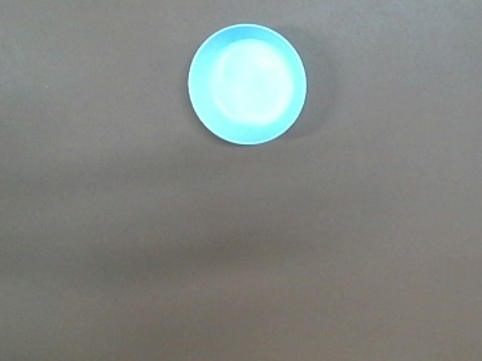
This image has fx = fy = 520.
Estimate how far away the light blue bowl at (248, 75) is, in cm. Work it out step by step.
True size ≈ 12.1 cm
Opposite edges: (247, 24), (247, 143)
Apparent size = 143 - 24 = 119 px
Depth = focal length × true size / apparent size = 520 × 12.1 / 119 = 52.9 cm
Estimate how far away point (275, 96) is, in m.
0.562
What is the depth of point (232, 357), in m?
0.655
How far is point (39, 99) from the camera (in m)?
0.576
